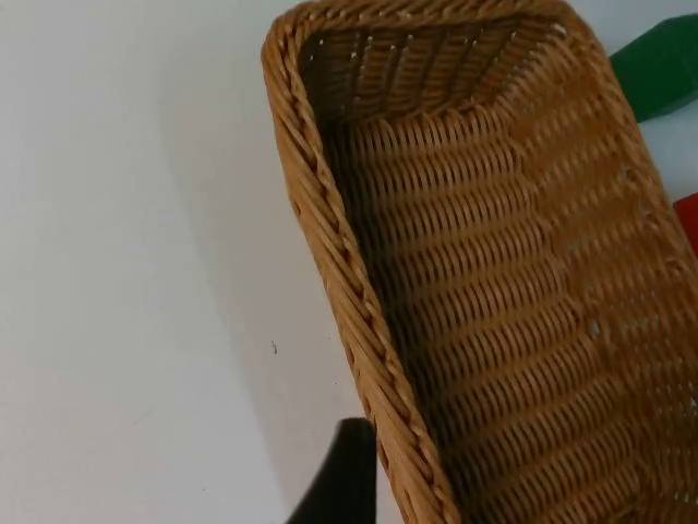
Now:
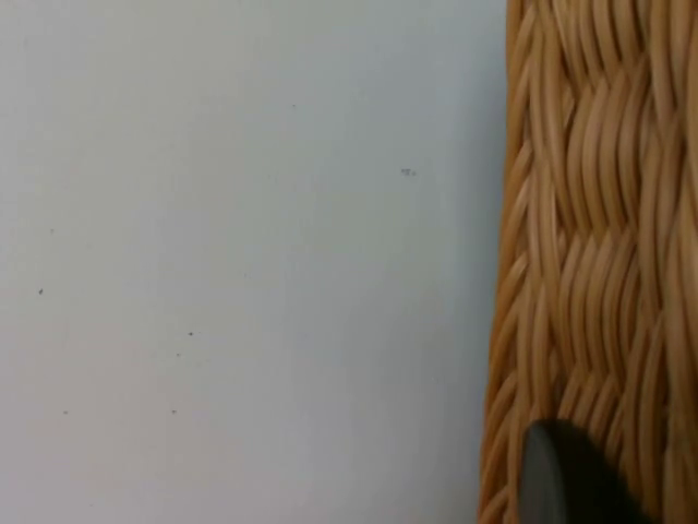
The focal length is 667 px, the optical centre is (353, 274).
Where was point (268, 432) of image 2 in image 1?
out of view
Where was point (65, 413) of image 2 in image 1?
out of view
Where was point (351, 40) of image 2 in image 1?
[195, 444]
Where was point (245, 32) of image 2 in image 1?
[102, 493]
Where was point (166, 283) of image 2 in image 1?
out of view
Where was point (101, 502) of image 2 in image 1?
out of view
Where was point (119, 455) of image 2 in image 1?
out of view
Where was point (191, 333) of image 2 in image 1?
out of view
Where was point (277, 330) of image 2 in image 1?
out of view
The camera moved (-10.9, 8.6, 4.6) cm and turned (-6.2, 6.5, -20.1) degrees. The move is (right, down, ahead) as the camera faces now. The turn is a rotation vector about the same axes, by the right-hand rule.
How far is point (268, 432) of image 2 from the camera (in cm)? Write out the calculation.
Match in image 1: out of view, so can't triangulate
Depth ≈ 20.3 cm
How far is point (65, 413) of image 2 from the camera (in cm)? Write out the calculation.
Match in image 1: out of view, so can't triangulate
Depth ≈ 17.1 cm
